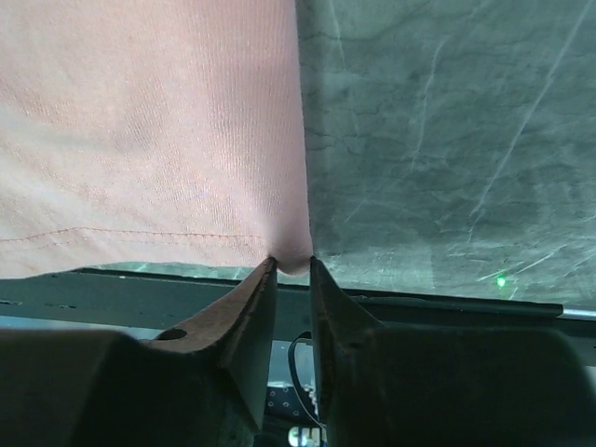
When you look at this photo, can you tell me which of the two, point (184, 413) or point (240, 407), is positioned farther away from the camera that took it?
point (240, 407)

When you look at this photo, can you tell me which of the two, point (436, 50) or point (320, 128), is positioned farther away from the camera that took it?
point (320, 128)

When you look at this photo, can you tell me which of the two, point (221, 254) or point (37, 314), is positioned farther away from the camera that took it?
point (37, 314)

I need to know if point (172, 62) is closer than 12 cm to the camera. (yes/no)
yes

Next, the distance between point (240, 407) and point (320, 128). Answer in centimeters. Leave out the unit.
6.9

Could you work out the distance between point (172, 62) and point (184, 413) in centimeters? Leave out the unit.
6.4

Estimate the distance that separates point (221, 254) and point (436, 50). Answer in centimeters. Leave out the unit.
10.8

